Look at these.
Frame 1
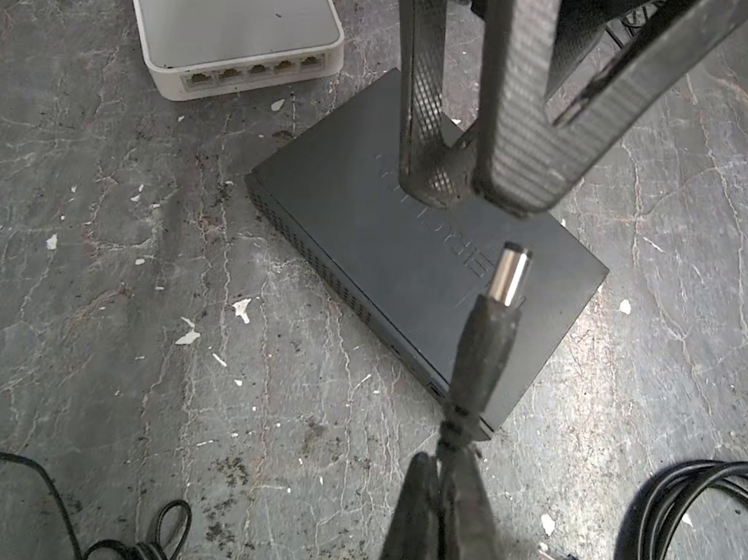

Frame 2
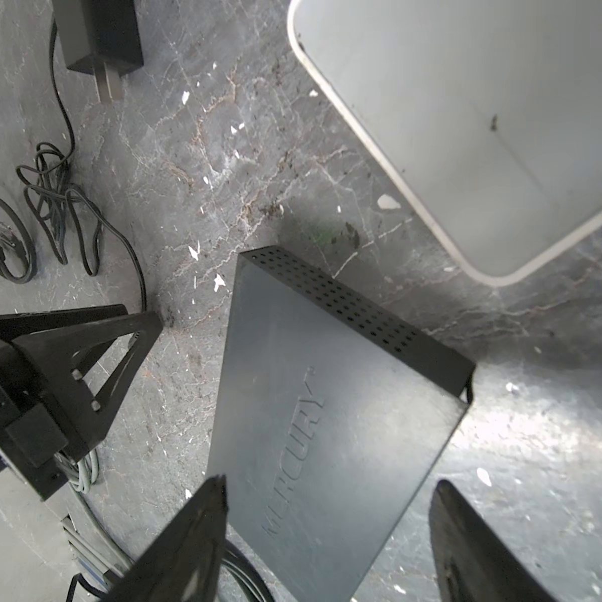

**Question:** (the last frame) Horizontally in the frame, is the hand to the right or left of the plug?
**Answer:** Right.

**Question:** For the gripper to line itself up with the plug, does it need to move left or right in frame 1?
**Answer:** Right.

